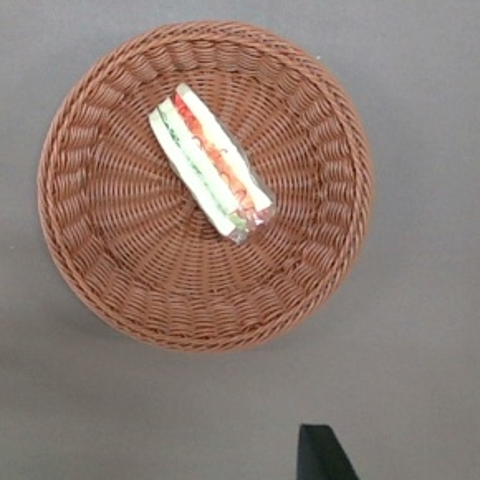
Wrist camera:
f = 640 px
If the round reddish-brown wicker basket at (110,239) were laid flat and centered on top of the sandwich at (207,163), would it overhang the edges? yes
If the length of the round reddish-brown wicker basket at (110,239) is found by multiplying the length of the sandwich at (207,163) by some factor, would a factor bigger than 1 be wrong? no
